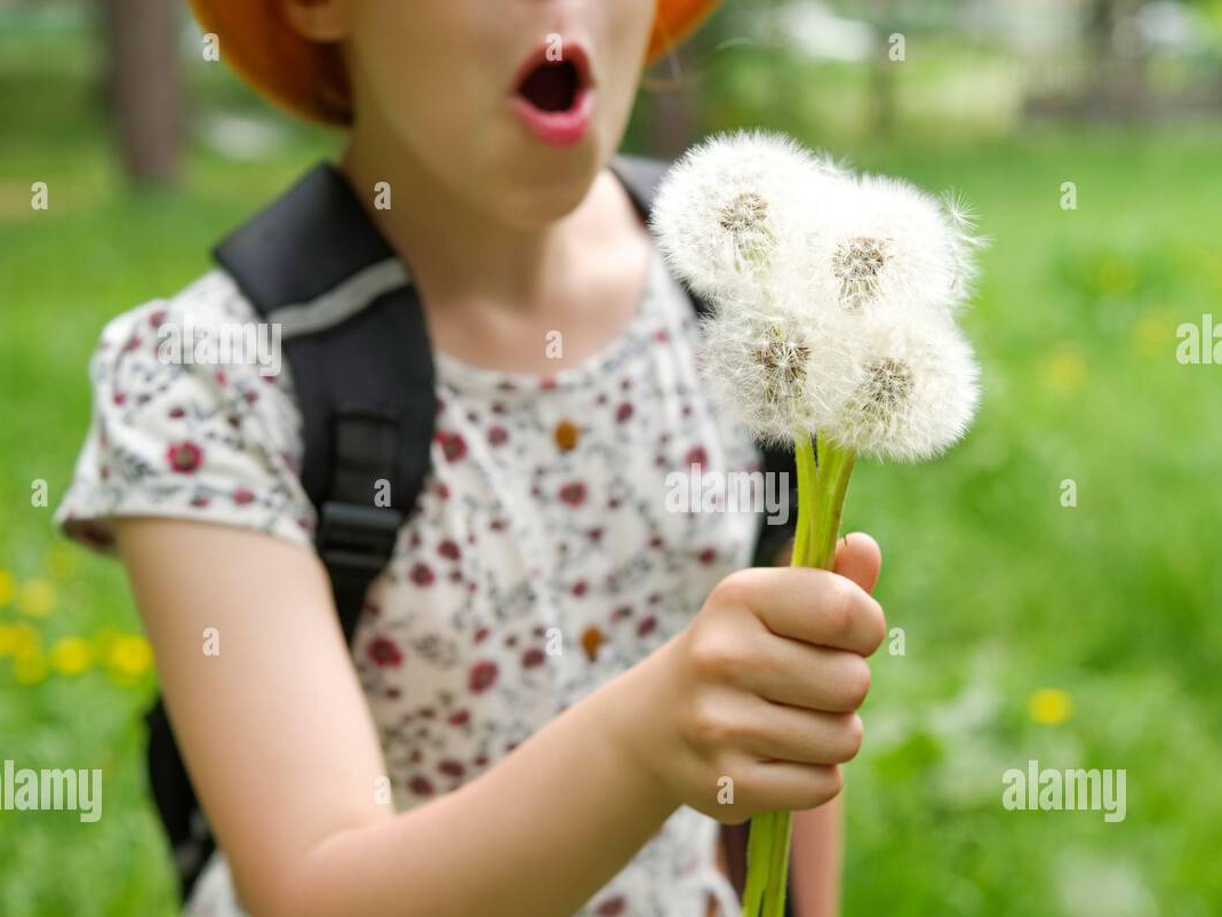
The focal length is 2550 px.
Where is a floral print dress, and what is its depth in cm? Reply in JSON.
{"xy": [464, 585], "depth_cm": 87.0}
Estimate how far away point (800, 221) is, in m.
0.634
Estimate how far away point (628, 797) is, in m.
0.707
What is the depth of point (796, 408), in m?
0.627
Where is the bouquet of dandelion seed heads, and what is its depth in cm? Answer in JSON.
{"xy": [820, 359], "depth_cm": 62.7}
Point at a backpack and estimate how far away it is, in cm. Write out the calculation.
Pixel: (365, 429)
Edges: (186, 899), (335, 167)
Size in pixels = √((335 - 186)² + (899 - 167)²) = 747 px
True size ≈ 24.3 cm
Distance = focal length × true size / size in pixels = 2550 × 24.3 / 747 = 83.0 cm
